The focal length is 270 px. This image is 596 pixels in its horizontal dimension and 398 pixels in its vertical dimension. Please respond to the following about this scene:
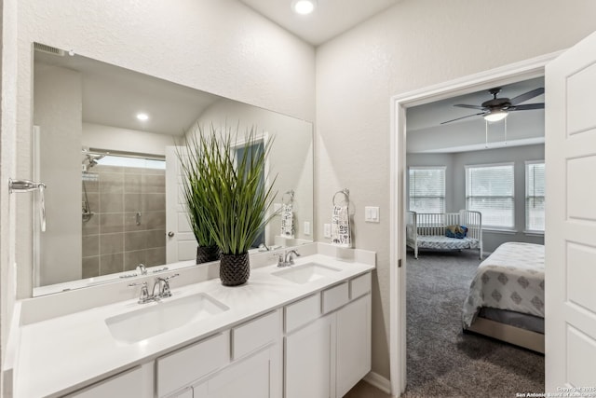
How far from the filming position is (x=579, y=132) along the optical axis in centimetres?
116

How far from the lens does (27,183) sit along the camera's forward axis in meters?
0.83

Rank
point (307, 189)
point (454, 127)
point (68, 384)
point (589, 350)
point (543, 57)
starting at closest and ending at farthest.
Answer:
point (68, 384)
point (589, 350)
point (543, 57)
point (307, 189)
point (454, 127)

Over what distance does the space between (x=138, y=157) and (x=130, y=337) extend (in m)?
0.88

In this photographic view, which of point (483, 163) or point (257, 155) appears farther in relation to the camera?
point (483, 163)

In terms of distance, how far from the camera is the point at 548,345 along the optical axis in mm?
1329

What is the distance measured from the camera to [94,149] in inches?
51.3

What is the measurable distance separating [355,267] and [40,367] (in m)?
1.61

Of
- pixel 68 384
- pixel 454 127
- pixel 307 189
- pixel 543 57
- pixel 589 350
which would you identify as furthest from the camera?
pixel 454 127

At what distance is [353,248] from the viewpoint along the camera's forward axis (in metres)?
2.11

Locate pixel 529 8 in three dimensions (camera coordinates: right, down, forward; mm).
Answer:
(1163, -954, 1365)

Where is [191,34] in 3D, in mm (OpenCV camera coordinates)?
(-624, -964, 1590)

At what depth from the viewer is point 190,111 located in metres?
1.61

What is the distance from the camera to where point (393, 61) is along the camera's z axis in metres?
1.88

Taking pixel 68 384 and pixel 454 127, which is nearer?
pixel 68 384

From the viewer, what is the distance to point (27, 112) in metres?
1.10

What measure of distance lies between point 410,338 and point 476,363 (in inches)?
21.0

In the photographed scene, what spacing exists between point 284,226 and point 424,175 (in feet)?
18.6

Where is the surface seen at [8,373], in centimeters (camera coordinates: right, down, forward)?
(-62, 37, 58)

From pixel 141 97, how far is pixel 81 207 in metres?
0.63

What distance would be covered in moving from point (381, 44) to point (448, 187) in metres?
5.74

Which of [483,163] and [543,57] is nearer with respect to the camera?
[543,57]

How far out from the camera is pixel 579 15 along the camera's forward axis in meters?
1.24
